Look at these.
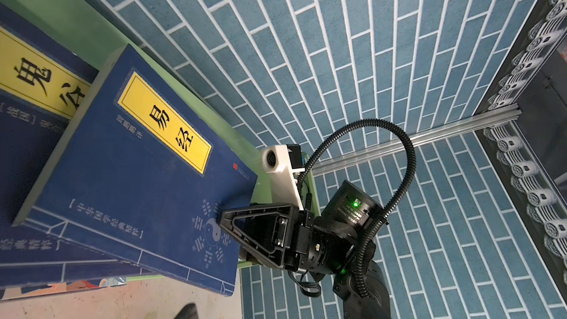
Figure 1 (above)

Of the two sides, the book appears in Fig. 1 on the left.
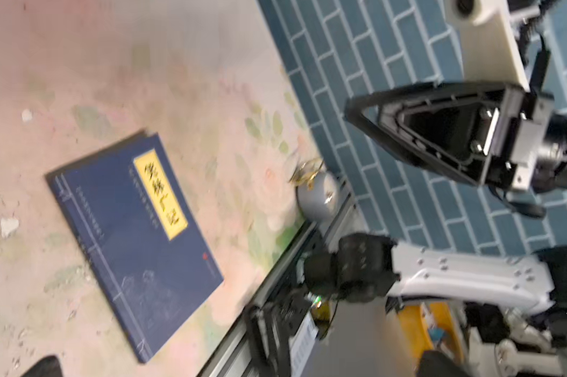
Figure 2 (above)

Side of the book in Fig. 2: left.
